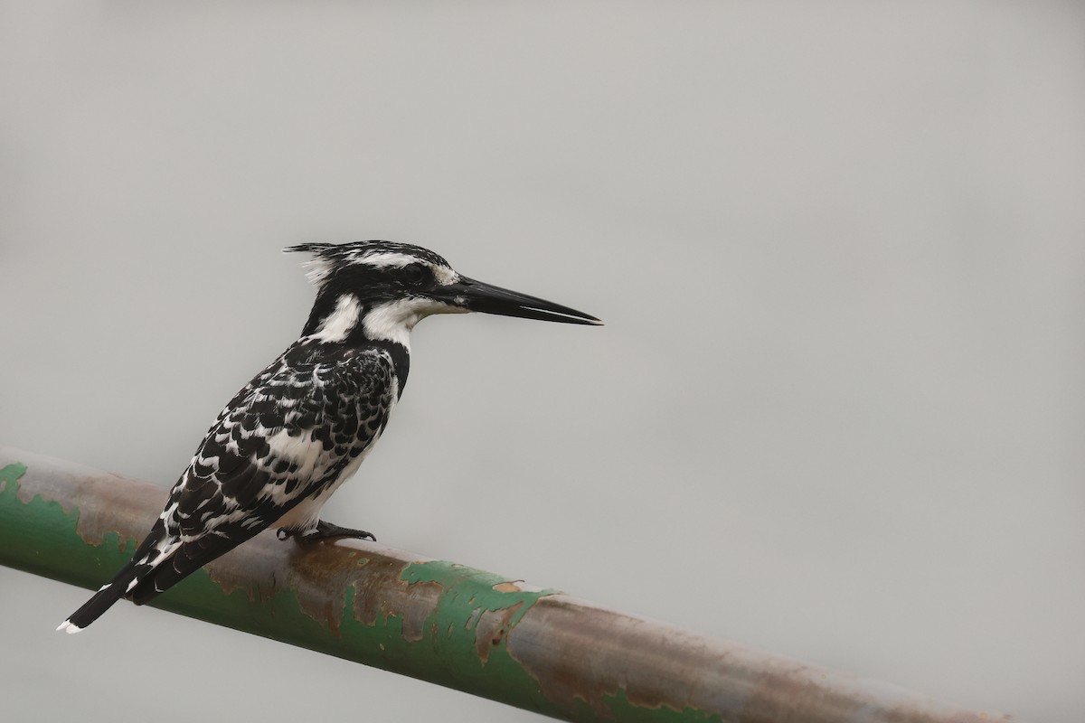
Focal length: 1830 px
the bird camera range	66.2 cm
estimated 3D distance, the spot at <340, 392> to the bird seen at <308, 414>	1.5 cm
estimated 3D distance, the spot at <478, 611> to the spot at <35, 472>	17.4 cm
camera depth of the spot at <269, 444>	65.4 cm
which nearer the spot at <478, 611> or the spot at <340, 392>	The spot at <478, 611>
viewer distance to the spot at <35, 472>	61.3 cm
